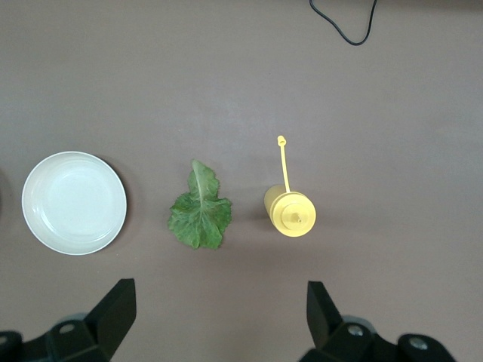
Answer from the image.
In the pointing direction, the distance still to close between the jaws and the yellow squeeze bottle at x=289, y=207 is 0.240 meters.
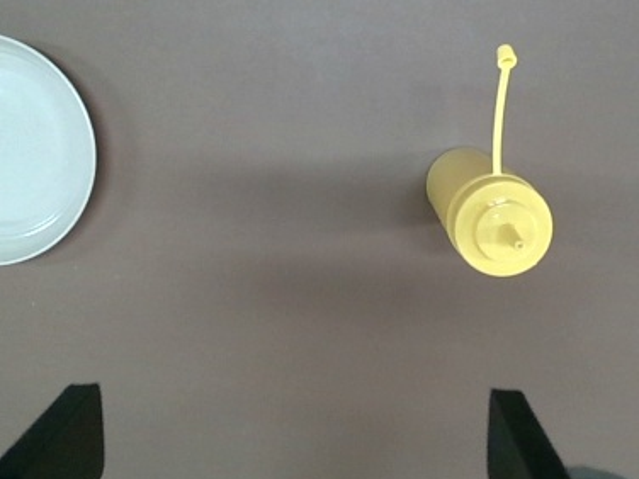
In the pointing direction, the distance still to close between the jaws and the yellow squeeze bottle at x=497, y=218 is 0.233 meters.
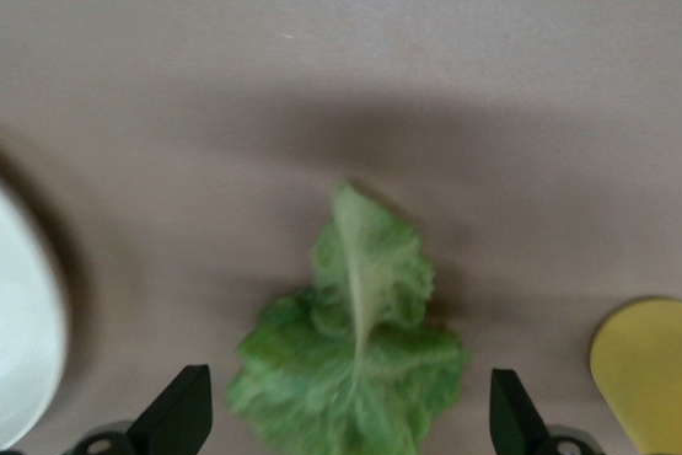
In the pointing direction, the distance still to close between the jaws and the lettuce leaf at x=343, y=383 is 0.070 meters.
